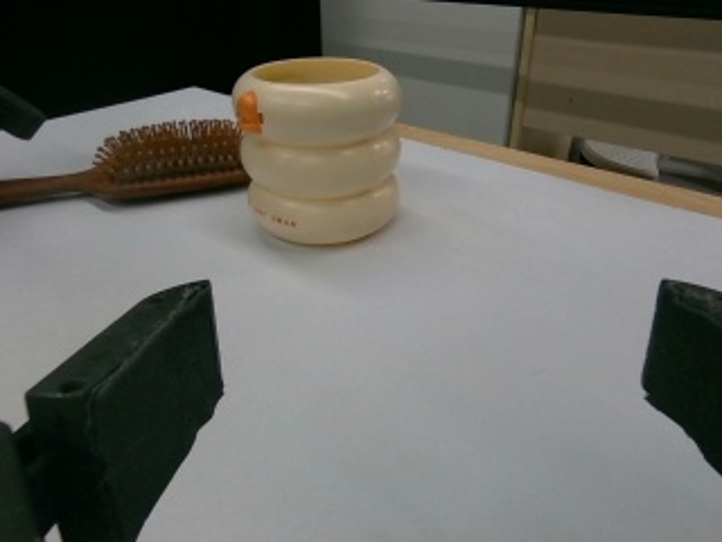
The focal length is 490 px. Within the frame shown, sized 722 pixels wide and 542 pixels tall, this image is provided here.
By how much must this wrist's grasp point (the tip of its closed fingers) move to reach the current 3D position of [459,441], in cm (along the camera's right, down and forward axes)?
(2.3, 6.0, 7.8)

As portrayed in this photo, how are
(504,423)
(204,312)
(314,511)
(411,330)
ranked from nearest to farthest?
(204,312) → (314,511) → (504,423) → (411,330)

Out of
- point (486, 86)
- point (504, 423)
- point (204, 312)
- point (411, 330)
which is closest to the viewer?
point (204, 312)

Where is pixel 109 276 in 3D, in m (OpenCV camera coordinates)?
(-0.148, 0.003, 0.297)

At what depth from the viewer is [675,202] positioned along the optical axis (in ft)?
1.315

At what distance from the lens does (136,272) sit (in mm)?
299

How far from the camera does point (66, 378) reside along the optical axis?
0.064 metres

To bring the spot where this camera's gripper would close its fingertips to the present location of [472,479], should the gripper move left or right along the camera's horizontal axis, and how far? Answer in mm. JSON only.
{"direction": "right", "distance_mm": 25}

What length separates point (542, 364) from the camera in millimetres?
221

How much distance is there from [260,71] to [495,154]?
0.276 m

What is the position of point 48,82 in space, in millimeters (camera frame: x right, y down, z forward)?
(-796, -482, 1290)

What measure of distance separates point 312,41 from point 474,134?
1.919ft

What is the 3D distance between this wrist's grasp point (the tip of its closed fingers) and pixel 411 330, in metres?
0.136

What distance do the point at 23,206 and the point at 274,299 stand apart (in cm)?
24.1

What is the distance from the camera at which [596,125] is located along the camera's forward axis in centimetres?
134.3

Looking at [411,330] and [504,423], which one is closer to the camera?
[504,423]

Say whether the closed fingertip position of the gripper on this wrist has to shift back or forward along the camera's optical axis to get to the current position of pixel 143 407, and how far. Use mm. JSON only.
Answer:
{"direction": "back", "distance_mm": 40}

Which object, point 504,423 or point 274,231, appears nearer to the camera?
point 504,423

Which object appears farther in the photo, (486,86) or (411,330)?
(486,86)

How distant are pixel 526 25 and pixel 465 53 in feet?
0.637

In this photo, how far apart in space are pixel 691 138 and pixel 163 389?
1476mm

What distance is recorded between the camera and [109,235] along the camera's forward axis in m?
0.339

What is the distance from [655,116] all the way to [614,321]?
1.257m

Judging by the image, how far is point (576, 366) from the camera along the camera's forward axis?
219 mm

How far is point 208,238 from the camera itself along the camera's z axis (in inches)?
13.03

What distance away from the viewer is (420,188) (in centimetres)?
39.0

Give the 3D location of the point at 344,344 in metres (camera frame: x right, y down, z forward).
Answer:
(-0.008, 0.036, 0.239)
